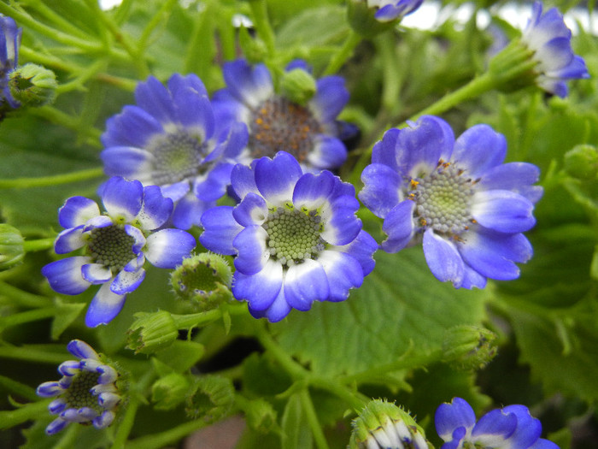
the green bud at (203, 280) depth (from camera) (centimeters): 12
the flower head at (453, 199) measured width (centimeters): 3
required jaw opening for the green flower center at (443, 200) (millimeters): 13
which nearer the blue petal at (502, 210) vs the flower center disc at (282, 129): blue petal
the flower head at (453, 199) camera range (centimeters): 14
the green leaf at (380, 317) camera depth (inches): 6
